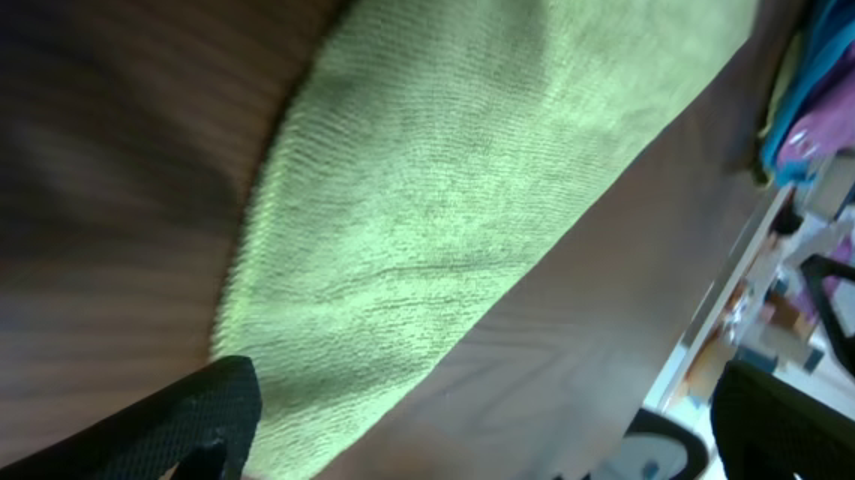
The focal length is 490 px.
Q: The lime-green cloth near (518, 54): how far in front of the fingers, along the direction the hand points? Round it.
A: 9 centimeters
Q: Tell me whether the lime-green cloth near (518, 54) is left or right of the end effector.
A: right
